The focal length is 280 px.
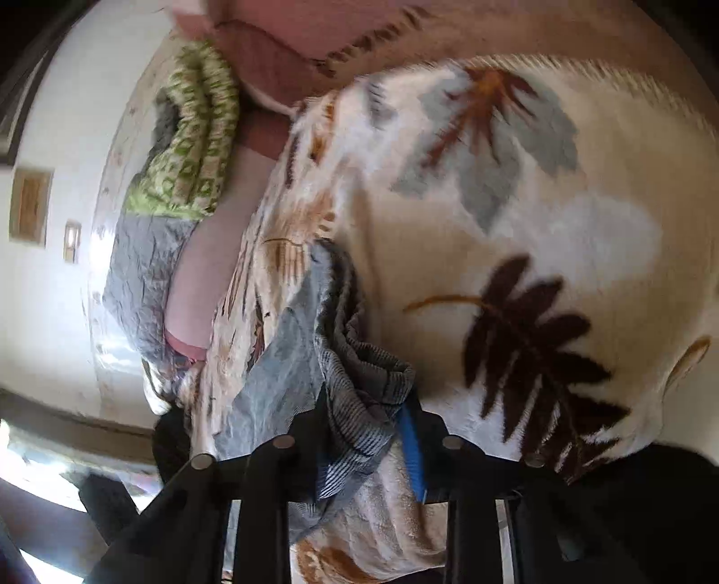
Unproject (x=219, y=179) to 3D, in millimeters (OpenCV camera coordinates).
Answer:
(-322, -308, 503)

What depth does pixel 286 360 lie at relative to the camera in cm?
21.7

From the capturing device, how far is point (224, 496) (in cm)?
6.4

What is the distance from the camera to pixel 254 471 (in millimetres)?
64

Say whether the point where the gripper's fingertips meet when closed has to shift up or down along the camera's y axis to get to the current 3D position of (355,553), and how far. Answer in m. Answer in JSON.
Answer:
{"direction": "down", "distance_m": 0.127}

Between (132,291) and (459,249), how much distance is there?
0.886 m

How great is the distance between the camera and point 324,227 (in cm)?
24.1

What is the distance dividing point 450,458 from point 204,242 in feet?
2.394

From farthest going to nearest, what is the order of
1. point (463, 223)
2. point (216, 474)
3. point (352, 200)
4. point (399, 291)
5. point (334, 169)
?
point (334, 169) > point (352, 200) > point (399, 291) > point (463, 223) > point (216, 474)

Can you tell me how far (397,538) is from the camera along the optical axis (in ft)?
0.383

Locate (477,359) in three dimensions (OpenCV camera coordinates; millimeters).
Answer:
(45, 17, 103)

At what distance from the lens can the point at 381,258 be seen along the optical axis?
162mm

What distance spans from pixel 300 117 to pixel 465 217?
0.524 metres

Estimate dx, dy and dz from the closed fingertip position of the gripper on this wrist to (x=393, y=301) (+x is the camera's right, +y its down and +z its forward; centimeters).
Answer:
(1.5, -4.4, 1.7)

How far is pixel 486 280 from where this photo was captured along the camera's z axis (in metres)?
0.106

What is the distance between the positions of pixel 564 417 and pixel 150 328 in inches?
37.90

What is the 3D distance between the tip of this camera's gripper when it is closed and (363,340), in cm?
3.1

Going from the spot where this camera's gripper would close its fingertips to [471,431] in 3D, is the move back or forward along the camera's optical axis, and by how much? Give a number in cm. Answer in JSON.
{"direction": "back", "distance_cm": 3.1}

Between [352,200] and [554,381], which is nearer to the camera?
[554,381]

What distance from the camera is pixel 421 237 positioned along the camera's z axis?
0.140m

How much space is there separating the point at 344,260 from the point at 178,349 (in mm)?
859

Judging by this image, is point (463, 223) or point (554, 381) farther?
point (463, 223)

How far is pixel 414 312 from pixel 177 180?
57.6 cm

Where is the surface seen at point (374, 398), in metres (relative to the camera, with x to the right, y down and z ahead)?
(0.004, 0.034, 0.111)

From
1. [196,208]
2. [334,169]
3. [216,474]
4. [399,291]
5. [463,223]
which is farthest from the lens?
[196,208]

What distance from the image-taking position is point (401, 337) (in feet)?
0.450

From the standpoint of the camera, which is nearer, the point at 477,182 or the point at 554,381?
the point at 554,381
